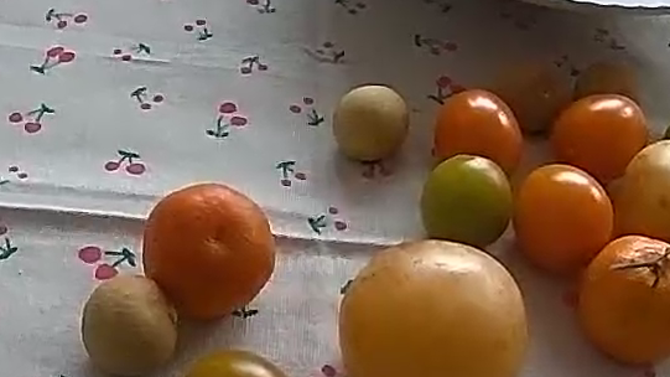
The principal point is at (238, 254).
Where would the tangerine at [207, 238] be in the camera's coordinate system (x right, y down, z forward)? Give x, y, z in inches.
(0.1, -0.2, 10.0)

